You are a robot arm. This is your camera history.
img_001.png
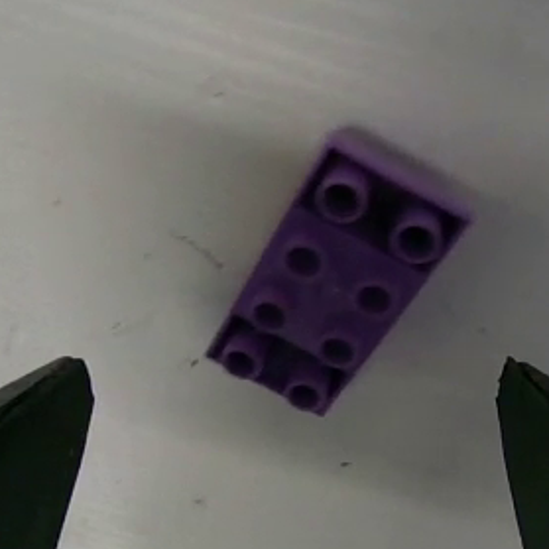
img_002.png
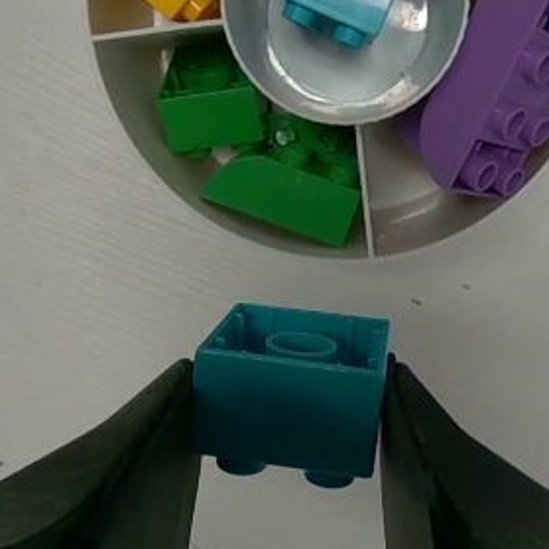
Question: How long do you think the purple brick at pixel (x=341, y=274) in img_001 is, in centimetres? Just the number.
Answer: 6.1

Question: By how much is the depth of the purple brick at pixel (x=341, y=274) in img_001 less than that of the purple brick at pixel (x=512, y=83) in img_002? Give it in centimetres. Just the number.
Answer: 4.6

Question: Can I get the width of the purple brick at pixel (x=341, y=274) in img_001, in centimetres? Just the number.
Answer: 3.0

